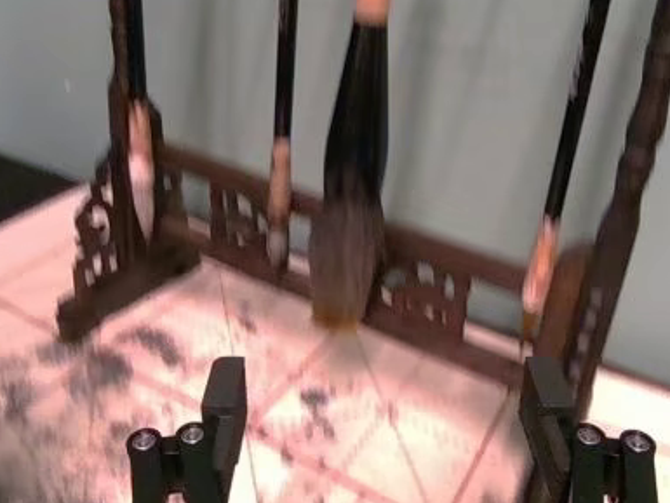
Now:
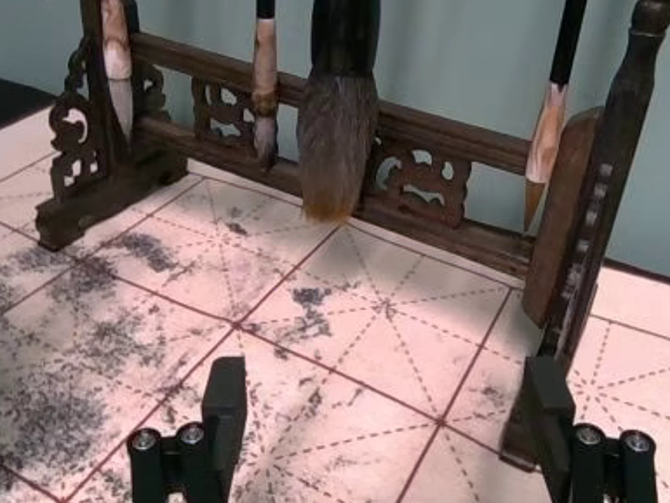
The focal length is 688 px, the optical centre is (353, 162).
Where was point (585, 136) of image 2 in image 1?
[576, 269]
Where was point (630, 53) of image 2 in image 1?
[616, 197]
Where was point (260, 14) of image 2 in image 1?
[277, 134]
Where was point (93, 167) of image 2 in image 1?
[112, 266]
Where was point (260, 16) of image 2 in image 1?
[277, 135]
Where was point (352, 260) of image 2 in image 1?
[358, 363]
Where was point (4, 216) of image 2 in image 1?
[25, 307]
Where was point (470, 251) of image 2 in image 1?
[469, 360]
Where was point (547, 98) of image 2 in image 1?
[540, 232]
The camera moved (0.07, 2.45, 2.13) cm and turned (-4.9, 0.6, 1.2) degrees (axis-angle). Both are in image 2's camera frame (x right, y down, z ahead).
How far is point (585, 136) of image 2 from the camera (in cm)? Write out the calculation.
Match in image 1: (576, 269)
Lens distortion: small
Corrected for the turn = (576, 269) rotated by (4.9, -0.6, -1.2) degrees = (568, 205)
Shift in y = 205 - 136 = 69 px
Pixels from centre = 205 - 162 = 43 px
Depth = (focal length × move down - pixels from centre × move ahead) / shift = (688 × 2.45 - 43 × 2.13) / 69 = (1685.6 - 91.59) / 69 = 1594.01 / 69 = 23.1 cm
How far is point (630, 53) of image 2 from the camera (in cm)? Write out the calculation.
Match in image 1: (616, 197)
Lens distortion: small
Corrected for the turn = (616, 197) rotated by (4.9, -0.6, -1.2) degrees = (608, 133)
Shift in y = 133 - 53 = 80 px
Pixels from centre = 133 - 162 = -29 px
Depth = (focal length × move down - pixels from centre × move ahead) / shift = (688 × 2.45 - (-29) × 2.13) / 80 = (1685.6 - (-61.77)) / 80 = 1747.37 / 80 = 21.8 cm
